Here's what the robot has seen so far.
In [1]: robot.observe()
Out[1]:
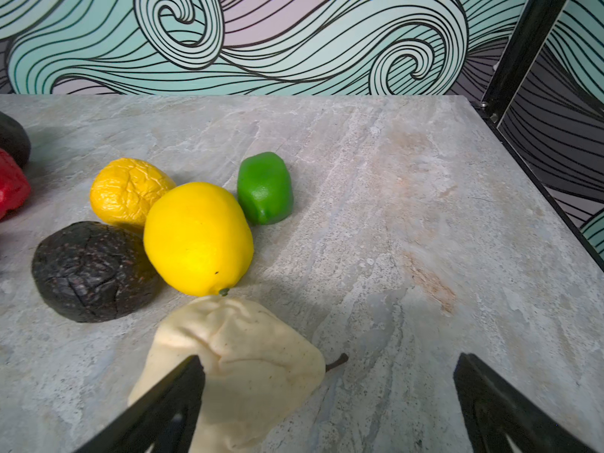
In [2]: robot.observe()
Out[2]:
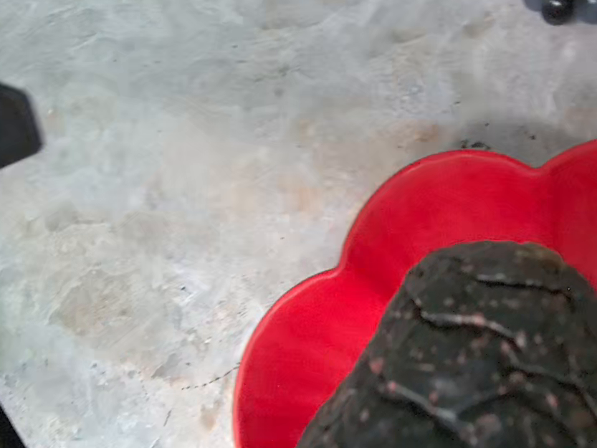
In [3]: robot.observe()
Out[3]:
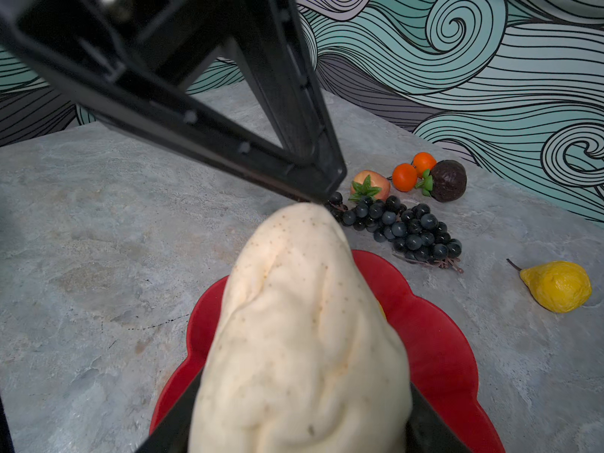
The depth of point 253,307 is 6.7 cm.
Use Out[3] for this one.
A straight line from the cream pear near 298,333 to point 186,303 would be 25.5 cm long.
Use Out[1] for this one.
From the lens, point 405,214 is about 23.5 cm away.
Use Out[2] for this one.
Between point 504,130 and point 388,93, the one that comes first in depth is point 504,130.
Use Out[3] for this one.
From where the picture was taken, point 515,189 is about 48.1 cm away.
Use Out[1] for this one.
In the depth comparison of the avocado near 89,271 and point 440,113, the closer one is the avocado near 89,271.
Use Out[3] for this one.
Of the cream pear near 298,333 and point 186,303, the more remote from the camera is point 186,303.
